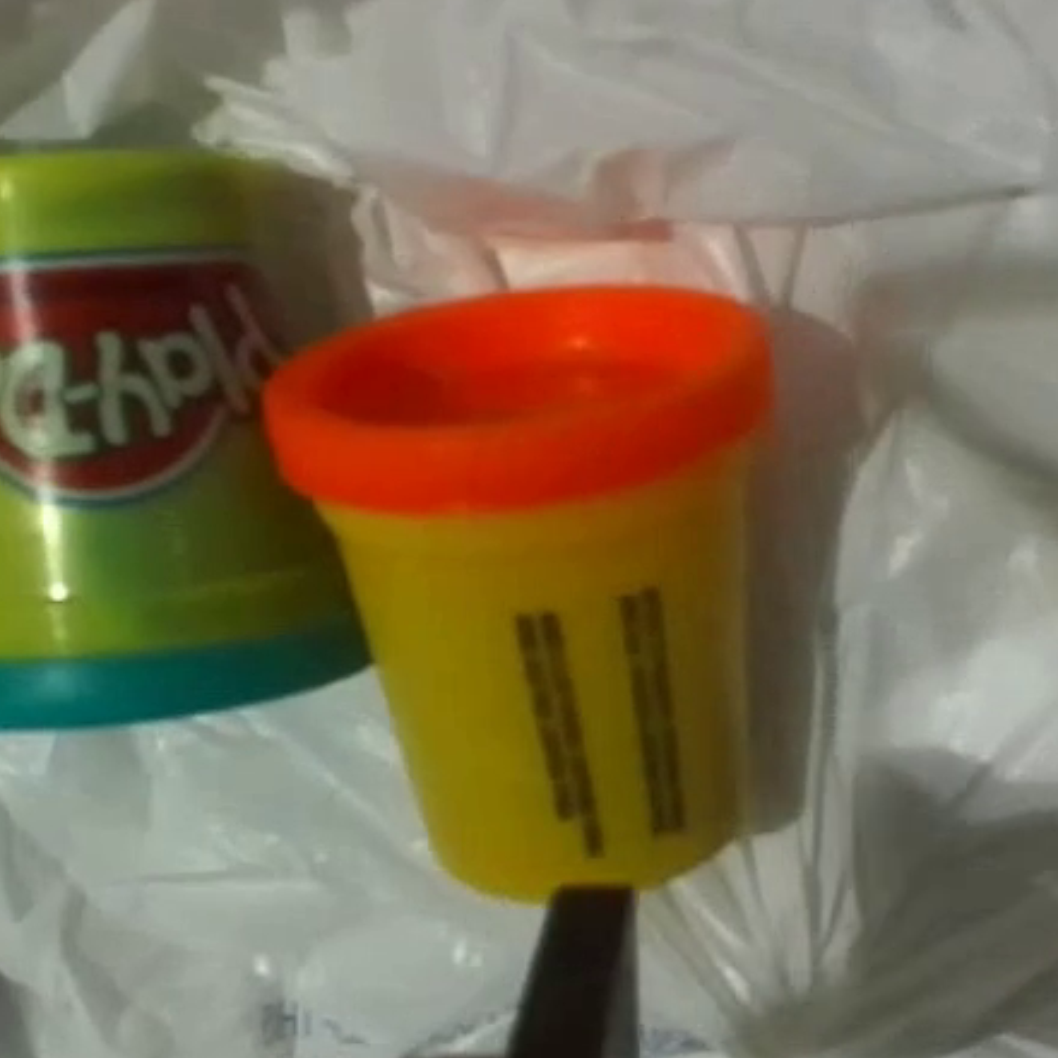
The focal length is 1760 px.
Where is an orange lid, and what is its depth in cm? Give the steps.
Pixel: (535, 364)
Edges: (268, 428), (769, 372)
Size in pixels = √((769 − 268)² + (428 − 372)²) = 504 px
Physical size ≈ 4.9 cm
Distance from the camera = focal length × physical size ÷ size in pixels = 1760 × 4.9 ÷ 504 = 17.1 cm
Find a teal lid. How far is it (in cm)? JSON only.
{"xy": [181, 681], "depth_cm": 17.8}
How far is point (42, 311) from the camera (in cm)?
17.2
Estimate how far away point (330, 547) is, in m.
0.19
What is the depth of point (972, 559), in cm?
20.4
